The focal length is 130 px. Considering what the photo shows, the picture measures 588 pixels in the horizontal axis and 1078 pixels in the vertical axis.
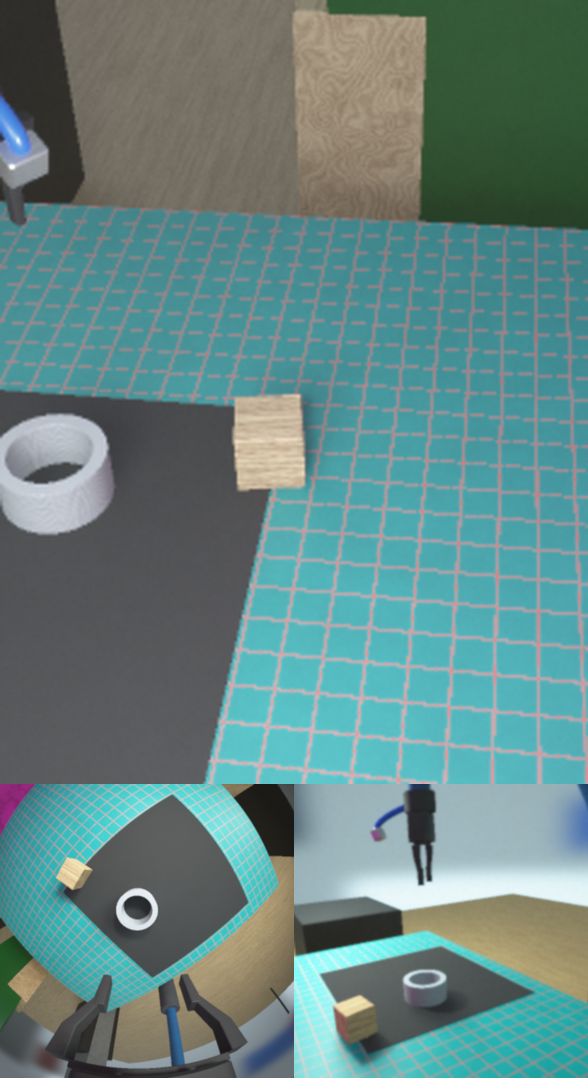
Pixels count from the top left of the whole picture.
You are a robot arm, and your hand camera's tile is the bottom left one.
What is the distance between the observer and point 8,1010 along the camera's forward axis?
0.448 meters

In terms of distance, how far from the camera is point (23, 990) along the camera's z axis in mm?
649

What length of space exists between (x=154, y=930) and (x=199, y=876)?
0.664ft

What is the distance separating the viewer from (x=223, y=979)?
1.618 meters

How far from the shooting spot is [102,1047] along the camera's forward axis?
1.058 metres

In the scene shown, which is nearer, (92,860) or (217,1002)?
(92,860)

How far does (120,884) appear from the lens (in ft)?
1.113

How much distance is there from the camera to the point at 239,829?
0.897ft

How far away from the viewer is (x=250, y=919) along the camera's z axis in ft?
4.186

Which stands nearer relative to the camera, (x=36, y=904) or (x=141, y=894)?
(x=141, y=894)

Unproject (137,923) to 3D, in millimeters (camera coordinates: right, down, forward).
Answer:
(-25, -19, 348)

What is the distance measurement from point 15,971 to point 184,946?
4.055 ft

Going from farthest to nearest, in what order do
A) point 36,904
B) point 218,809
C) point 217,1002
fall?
1. point 217,1002
2. point 36,904
3. point 218,809

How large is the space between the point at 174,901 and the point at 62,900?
1.100ft

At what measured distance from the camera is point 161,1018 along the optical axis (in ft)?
6.257

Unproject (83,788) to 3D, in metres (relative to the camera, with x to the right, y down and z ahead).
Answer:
(-0.173, -0.434, 0.205)

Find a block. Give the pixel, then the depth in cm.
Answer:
[73, 873], 26.5 cm

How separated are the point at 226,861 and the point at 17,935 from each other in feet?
2.685
